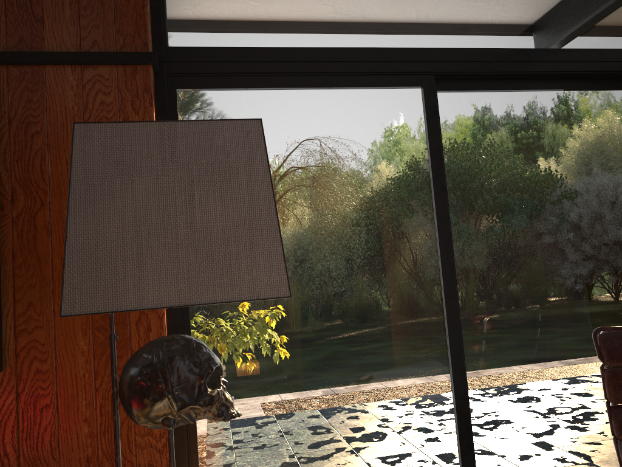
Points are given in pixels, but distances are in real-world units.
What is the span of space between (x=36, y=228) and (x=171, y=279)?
1270mm

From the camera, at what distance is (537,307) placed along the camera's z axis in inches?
88.4

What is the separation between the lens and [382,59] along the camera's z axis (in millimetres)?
2156

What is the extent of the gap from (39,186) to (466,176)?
1624mm

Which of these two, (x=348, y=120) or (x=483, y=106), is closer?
(x=348, y=120)

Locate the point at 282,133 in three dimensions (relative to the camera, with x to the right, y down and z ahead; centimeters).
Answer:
(-11, -38, 207)

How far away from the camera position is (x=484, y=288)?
7.25ft

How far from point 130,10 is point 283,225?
948mm

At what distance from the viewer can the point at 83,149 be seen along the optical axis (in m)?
0.77

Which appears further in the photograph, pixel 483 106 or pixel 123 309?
pixel 483 106

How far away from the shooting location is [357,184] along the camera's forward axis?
2.11 metres

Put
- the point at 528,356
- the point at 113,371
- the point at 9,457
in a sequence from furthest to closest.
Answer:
the point at 528,356 > the point at 9,457 > the point at 113,371

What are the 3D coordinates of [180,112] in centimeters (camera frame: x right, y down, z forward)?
(-49, -45, 201)

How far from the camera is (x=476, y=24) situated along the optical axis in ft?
7.48

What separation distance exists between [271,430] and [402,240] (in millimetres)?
865

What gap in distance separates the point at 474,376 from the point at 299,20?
1.58m

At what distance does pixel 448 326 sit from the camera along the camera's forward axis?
211cm

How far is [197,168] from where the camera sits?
79cm

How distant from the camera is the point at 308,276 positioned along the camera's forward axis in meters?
2.03

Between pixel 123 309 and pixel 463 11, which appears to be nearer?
pixel 123 309

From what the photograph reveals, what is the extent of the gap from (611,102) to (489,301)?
3.55 ft

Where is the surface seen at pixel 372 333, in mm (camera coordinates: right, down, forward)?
(235, 382, 2057)

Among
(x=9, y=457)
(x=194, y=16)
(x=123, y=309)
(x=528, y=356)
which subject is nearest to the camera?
(x=123, y=309)
